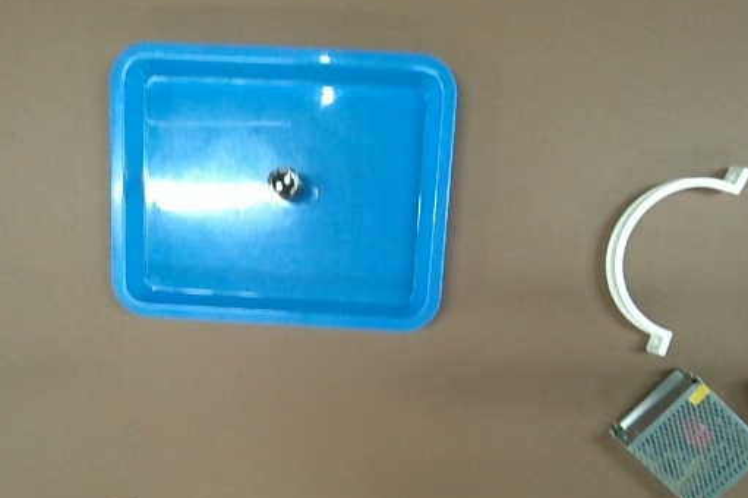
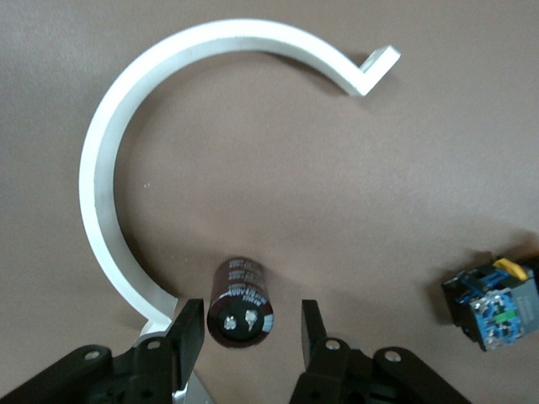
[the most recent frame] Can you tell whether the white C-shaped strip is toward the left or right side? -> left
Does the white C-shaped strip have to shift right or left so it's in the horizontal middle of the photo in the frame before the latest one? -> left
